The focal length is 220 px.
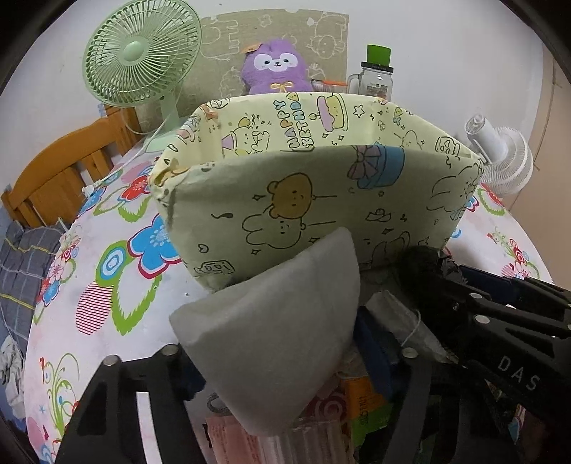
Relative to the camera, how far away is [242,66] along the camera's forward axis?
0.379 m

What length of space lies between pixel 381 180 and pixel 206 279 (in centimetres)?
11.0

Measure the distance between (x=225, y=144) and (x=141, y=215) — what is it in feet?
0.421

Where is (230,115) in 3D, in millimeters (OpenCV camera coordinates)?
(-55, -129, 177)

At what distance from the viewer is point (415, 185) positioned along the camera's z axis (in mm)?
94

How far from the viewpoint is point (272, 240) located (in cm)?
10.7

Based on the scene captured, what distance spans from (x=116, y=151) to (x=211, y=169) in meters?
0.659

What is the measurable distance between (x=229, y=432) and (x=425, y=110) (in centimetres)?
82.0

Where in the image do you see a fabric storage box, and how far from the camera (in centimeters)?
(321, 199), 9.4 centimeters

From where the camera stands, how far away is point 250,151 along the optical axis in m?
0.209

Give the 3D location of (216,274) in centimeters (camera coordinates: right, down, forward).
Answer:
(-4.1, 1.4, 12.0)

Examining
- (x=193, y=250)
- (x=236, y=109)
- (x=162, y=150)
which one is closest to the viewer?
(x=193, y=250)

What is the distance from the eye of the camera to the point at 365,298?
0.145 metres

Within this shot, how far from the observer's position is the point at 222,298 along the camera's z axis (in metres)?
0.074

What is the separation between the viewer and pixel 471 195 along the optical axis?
110 millimetres

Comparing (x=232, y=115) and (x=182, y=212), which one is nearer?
(x=182, y=212)

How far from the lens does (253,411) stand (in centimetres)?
7.1

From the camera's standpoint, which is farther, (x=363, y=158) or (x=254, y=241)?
(x=254, y=241)

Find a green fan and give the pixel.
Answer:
(142, 54)
